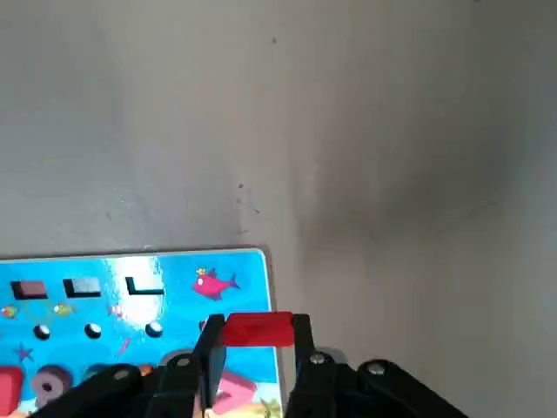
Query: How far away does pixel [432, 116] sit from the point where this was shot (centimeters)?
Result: 18.3 centimeters
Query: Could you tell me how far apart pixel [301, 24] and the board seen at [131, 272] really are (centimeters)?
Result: 18.1 centimeters
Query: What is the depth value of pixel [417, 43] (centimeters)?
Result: 17.5 centimeters
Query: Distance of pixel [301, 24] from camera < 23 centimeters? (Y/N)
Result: Y
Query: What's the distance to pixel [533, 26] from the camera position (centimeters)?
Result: 16.9 centimeters
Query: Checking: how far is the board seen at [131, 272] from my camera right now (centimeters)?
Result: 22.0 centimeters
